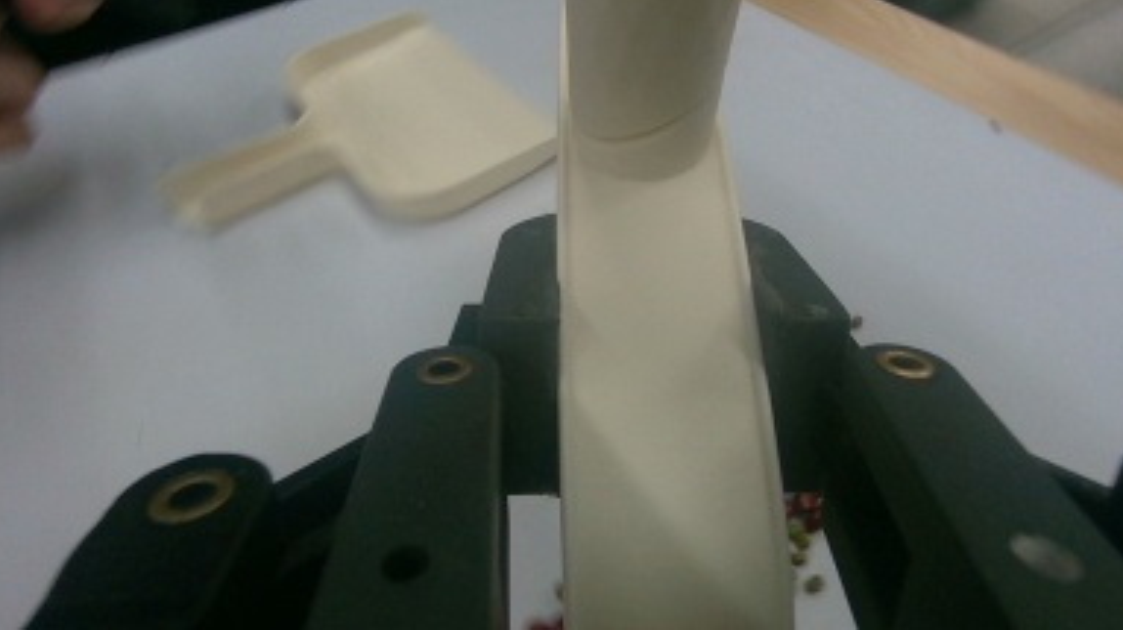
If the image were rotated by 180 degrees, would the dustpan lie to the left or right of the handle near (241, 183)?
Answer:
Left.
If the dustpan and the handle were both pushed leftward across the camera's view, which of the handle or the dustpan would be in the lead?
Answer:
The handle.
